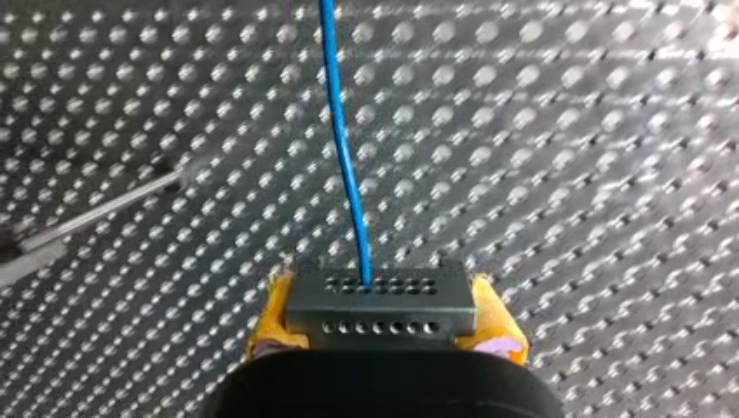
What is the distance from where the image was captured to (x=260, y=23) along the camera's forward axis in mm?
270

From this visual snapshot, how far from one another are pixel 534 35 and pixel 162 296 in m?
0.279

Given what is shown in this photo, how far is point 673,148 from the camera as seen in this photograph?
0.246m

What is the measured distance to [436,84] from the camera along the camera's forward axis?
26.0 centimetres

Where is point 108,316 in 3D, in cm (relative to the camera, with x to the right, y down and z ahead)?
(-18.7, 6.6, 37.5)

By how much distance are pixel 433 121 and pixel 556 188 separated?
0.071 metres

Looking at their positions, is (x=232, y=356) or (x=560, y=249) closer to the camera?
(x=560, y=249)

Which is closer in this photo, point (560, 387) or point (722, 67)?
point (722, 67)

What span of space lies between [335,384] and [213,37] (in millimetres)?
248

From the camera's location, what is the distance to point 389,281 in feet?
0.398

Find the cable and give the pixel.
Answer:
[345,157]

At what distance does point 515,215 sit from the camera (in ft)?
0.905

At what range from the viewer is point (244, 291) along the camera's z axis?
338 mm

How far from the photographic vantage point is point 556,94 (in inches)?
9.81

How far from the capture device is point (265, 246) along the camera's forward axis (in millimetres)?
321

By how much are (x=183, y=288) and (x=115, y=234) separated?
56 millimetres

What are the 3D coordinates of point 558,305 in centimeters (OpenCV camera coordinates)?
(10.3, 4.5, 28.9)

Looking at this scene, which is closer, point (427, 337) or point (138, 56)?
point (427, 337)
